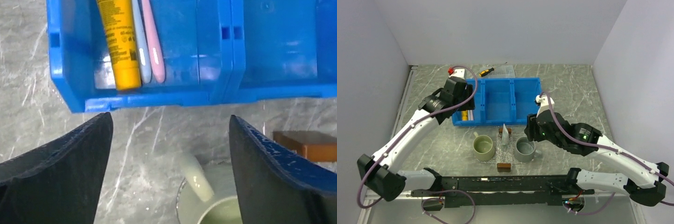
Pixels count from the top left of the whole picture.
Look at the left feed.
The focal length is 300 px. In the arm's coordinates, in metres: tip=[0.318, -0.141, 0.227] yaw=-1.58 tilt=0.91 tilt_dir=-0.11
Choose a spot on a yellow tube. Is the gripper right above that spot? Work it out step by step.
Yellow tube: at (116, 22)
Going straight down, the gripper lands at: (155, 106)
Offset right in the picture ~ -0.043 m
Offset up in the picture ~ 0.091 m
Picture right, in the arm's axes = (cos(yaw), sin(yaw)) = (cos(-1.58), sin(-1.58)) = (-0.009, -1.000)
Picture up, in the arm's axes = (-sin(yaw), cos(yaw)) = (1.000, -0.009)
Move = offset right * picture right + offset up * picture up = -0.043 * (-0.009, -1.000) + 0.091 * (1.000, -0.009) = (0.091, 0.042) m
Goal = tip + move = (0.318, -0.141) + (0.091, 0.042) = (0.409, -0.099) m
Length of the move = sqrt(0.091**2 + 0.042**2) = 0.100 m
Lined up (within 0.02 m)? 0.100 >= 0.02, so no
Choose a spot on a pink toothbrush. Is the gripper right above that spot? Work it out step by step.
Pink toothbrush: at (148, 15)
Going straight down, the gripper lands at: (155, 106)
Offset right in the picture ~ -0.008 m
Offset up in the picture ~ 0.103 m
Picture right, in the arm's axes = (cos(yaw), sin(yaw)) = (cos(-1.58), sin(-1.58)) = (-0.009, -1.000)
Picture up, in the arm's axes = (-sin(yaw), cos(yaw)) = (1.000, -0.009)
Move = offset right * picture right + offset up * picture up = -0.008 * (-0.009, -1.000) + 0.103 * (1.000, -0.009) = (0.103, 0.007) m
Goal = tip + move = (0.318, -0.141) + (0.103, 0.007) = (0.421, -0.134) m
Length of the move = sqrt(0.103**2 + 0.007**2) = 0.103 m
Lined up (within 0.02 m)? 0.103 >= 0.02, so no
